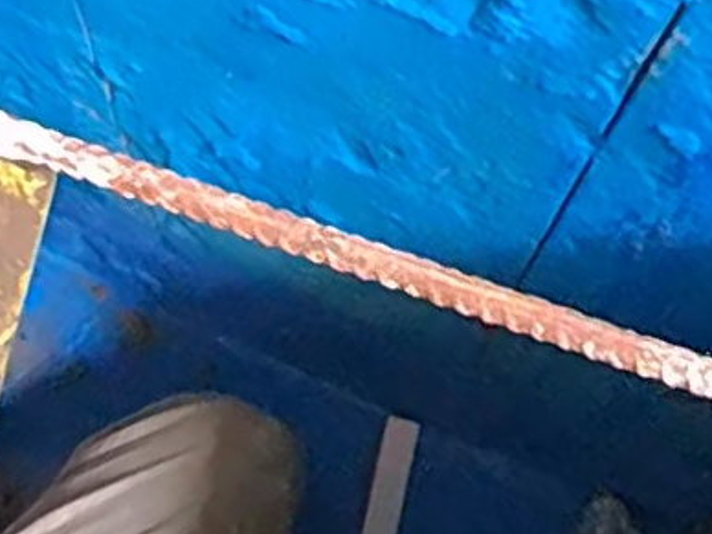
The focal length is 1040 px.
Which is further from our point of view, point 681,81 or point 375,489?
point 375,489

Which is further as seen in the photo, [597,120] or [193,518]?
[193,518]

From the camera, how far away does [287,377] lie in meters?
0.99

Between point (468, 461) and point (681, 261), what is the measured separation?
48.4 centimetres

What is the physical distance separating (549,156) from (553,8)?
10.2cm

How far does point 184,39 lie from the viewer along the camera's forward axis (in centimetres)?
52.0

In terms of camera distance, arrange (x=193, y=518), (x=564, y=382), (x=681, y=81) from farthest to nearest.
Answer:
1. (x=564, y=382)
2. (x=193, y=518)
3. (x=681, y=81)

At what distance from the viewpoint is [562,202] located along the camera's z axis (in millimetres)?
510

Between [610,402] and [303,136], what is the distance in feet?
1.59

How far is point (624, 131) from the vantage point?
1.436 ft

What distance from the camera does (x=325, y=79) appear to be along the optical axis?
0.51m

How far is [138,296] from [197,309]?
5.7cm

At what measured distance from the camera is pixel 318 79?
50.9 centimetres

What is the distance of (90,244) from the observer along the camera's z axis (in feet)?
3.10

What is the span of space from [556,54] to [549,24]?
0.057 feet

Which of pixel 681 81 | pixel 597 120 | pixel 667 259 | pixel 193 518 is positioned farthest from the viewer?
pixel 193 518

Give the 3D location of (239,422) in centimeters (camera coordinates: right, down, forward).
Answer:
(-8.8, 11.7, 77.8)

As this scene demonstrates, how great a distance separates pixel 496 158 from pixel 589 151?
0.06m

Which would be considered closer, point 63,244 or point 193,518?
point 193,518

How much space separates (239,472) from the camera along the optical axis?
73.0 cm

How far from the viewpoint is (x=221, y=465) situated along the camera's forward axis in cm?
73.4

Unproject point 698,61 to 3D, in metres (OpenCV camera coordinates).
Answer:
(0.123, -0.074, 0.381)

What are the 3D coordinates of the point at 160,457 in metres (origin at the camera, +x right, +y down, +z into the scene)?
(-0.140, 0.137, 0.737)
